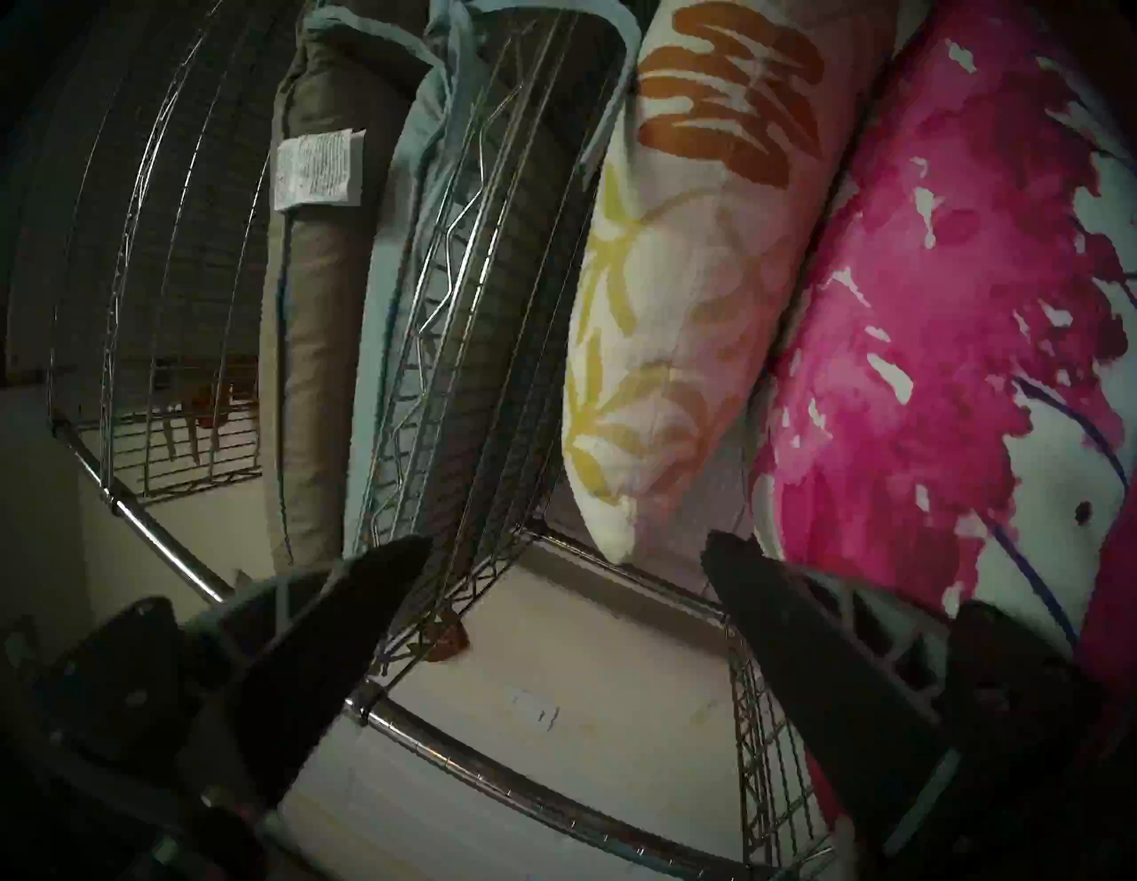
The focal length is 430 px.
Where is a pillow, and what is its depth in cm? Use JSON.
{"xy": [728, 145], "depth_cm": 11.9}
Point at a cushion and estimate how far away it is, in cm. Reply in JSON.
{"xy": [945, 460], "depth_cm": 8.4}
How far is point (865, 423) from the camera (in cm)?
10.8
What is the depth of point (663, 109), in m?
0.121
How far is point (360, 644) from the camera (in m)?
0.085
